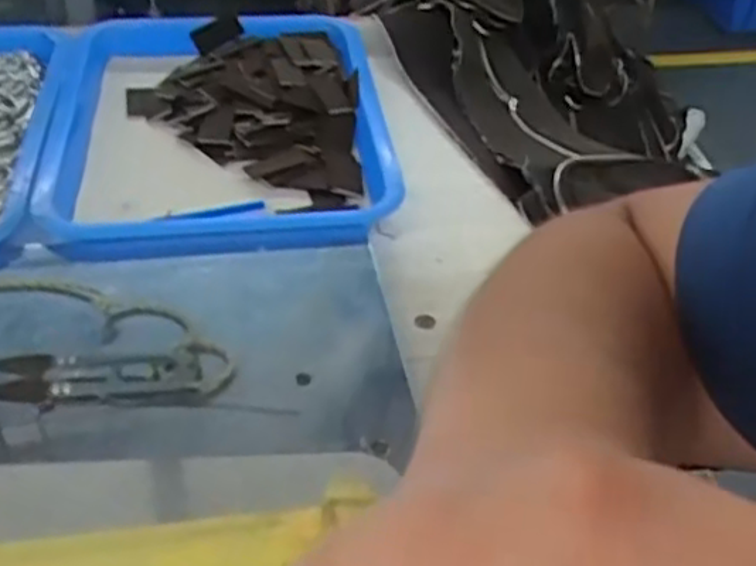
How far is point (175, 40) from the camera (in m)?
0.59
